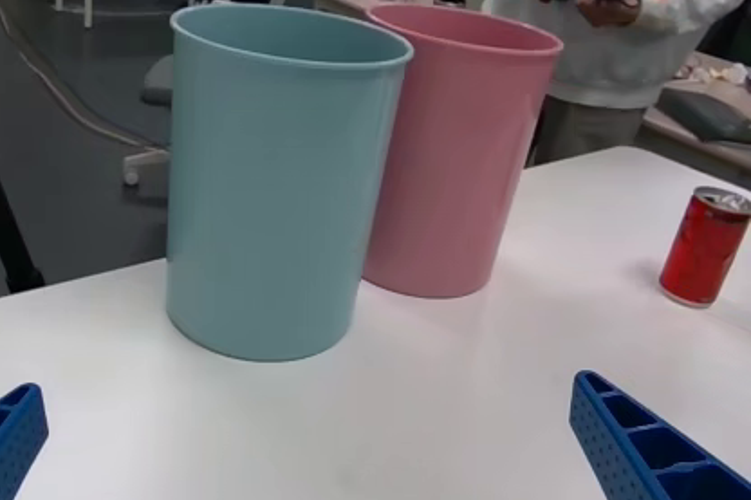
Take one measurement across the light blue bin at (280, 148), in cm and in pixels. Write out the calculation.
True size ~ 23.6 cm
Edge pixels: (287, 358), (292, 10)
Size in pixels = sqrt((292 - 287)**2 + (358 - 10)**2) = 348 px
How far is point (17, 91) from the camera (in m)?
3.016
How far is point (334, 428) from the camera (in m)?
0.417
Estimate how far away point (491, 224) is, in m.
0.548
